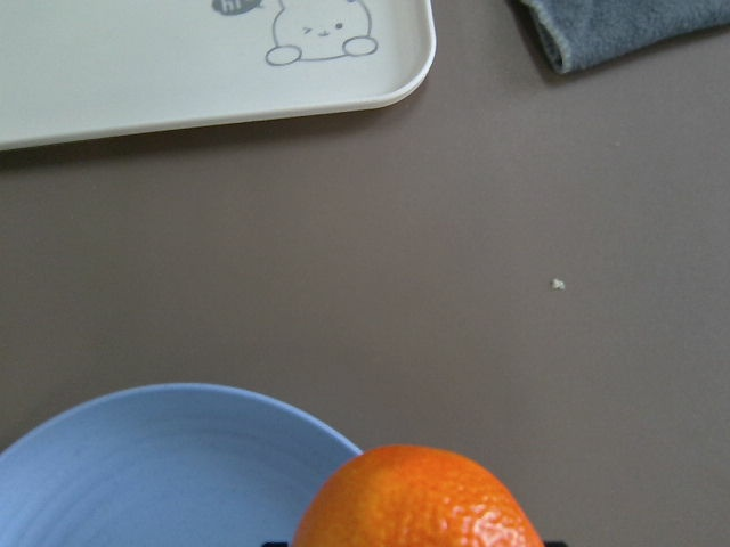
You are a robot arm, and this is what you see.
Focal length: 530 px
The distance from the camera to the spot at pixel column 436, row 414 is 23.9 cm.
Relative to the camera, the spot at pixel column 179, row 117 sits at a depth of 28.1 cm.
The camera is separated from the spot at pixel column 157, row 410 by 22.6 cm.
